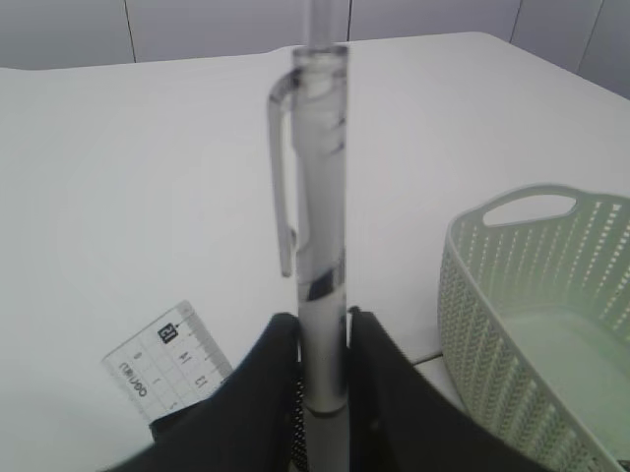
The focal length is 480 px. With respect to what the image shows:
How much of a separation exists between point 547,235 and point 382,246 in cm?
12.5

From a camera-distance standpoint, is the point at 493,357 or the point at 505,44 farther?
the point at 505,44

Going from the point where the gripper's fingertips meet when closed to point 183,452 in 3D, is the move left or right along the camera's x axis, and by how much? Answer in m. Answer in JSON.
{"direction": "left", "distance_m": 0.020}

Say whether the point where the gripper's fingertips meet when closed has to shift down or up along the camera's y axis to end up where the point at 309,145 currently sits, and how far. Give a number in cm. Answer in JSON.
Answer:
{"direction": "up", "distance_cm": 4.6}

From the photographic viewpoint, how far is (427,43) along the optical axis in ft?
2.748

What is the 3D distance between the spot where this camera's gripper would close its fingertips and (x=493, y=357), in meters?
0.138

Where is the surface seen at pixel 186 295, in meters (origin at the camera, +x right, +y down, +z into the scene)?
(-0.091, 0.053, 0.343)

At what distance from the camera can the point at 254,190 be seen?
17.81 inches

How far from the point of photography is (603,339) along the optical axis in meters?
0.329

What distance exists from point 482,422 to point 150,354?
183 millimetres

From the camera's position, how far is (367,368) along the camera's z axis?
0.303 ft

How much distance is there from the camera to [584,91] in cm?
69.0

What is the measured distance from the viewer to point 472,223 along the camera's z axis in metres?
0.291

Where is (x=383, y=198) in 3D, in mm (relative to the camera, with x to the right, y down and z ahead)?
(63, -20, 453)

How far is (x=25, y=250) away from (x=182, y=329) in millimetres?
285

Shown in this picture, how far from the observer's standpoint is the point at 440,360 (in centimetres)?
30.8

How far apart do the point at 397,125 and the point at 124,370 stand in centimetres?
48.7

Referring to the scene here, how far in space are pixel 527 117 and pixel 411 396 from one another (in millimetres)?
608

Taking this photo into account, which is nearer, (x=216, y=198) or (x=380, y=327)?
(x=380, y=327)

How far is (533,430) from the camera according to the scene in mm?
208

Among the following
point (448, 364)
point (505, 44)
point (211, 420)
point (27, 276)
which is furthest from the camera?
point (505, 44)

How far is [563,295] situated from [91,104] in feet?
1.756

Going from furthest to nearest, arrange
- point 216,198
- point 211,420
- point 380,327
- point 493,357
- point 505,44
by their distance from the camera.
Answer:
point 505,44
point 216,198
point 493,357
point 380,327
point 211,420

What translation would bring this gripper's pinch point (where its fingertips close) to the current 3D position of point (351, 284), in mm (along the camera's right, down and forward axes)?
(25, 16, 239)

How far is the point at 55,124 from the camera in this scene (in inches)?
21.16

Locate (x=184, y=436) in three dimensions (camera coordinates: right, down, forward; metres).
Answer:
(-0.019, 0.031, 0.070)

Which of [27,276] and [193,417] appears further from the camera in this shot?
[27,276]
